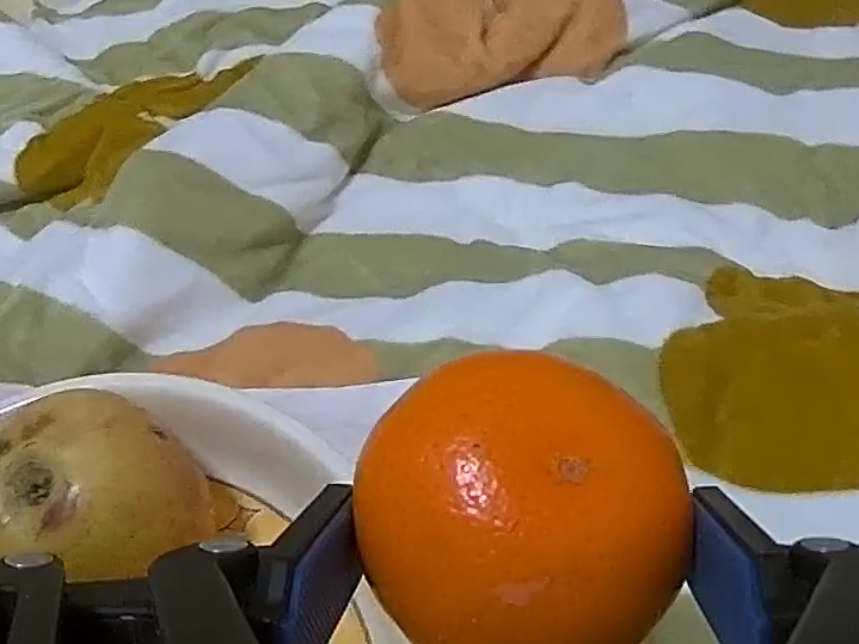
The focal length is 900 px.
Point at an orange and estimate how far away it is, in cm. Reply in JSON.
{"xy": [520, 503], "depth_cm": 11.8}
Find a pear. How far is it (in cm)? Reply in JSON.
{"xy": [75, 476], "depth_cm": 20.5}
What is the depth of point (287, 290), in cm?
58.7
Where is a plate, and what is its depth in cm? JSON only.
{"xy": [268, 460], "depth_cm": 25.5}
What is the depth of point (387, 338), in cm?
51.3
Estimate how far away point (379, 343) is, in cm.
50.8
